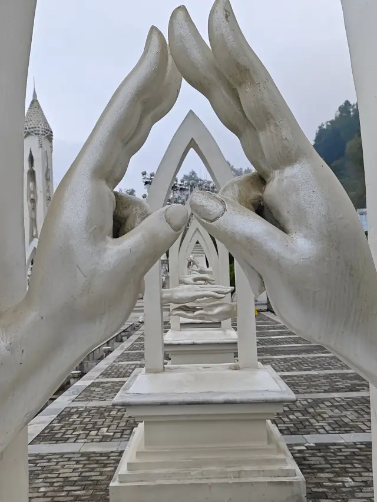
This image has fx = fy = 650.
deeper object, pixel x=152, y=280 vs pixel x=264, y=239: pixel x=152, y=280
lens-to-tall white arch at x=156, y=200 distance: 4.58 meters
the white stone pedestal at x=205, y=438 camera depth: 4.20 meters
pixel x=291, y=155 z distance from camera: 2.32 meters
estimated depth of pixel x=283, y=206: 2.32 meters
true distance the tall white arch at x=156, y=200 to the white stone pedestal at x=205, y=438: 1.66 meters
